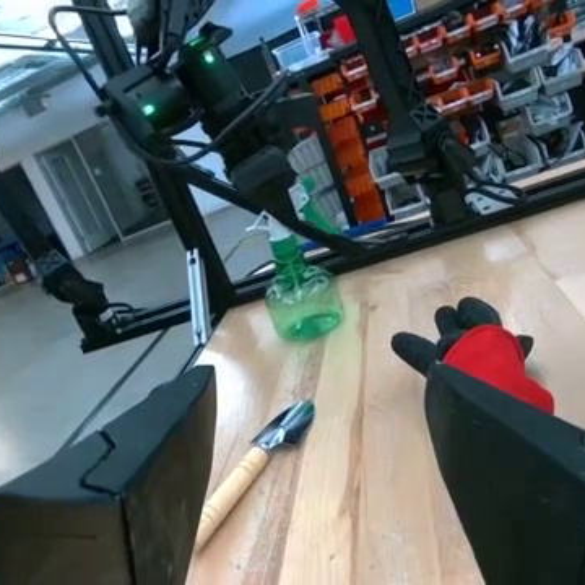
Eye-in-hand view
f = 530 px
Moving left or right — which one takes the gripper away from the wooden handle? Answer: right
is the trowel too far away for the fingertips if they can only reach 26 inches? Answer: Nope.
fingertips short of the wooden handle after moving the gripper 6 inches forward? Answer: Yep.
